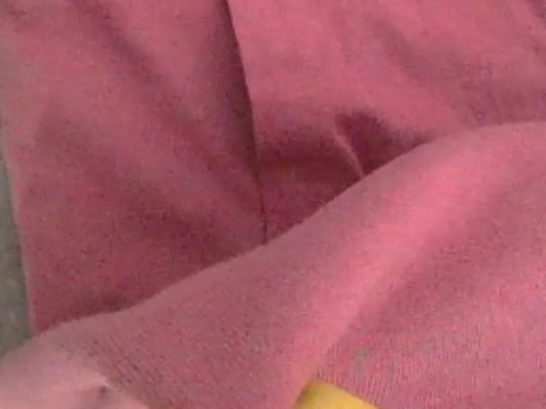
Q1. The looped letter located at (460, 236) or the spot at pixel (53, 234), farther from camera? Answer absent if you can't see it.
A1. absent

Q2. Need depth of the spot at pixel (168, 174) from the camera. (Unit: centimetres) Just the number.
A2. 22.9

